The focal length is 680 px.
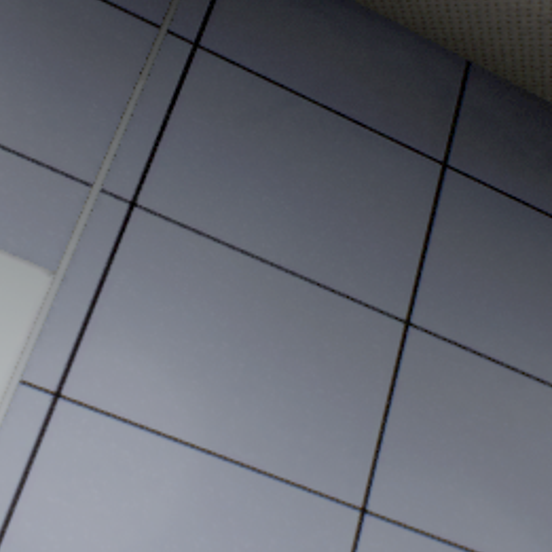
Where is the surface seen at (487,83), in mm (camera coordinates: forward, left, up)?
(2174, -640, 612)

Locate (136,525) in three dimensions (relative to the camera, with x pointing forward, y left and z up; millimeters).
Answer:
(1583, 328, -551)

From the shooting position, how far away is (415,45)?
6.82 feet

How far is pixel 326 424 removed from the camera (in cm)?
181

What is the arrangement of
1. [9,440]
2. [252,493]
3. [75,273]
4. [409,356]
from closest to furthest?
[9,440] → [75,273] → [252,493] → [409,356]

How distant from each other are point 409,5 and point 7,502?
168 cm

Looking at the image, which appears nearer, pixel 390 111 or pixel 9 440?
pixel 9 440

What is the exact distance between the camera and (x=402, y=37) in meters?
2.06

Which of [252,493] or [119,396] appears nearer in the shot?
[119,396]

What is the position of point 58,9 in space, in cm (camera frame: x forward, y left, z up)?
(162, 57, 70)

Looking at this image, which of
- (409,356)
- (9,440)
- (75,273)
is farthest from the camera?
(409,356)

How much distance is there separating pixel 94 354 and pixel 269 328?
1.48 feet

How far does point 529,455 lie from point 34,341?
137 centimetres

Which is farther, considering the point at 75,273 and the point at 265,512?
the point at 265,512

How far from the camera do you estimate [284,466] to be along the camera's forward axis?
175cm

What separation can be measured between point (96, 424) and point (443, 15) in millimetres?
1476

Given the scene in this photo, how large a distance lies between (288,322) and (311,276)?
142 mm

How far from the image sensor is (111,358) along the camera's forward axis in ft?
5.23

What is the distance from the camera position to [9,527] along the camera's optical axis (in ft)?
4.81

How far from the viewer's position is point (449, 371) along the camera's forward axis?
198 centimetres

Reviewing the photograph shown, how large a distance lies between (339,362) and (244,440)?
0.32 metres

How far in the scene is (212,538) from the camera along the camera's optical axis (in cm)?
166

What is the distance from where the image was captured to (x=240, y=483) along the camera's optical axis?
1697mm
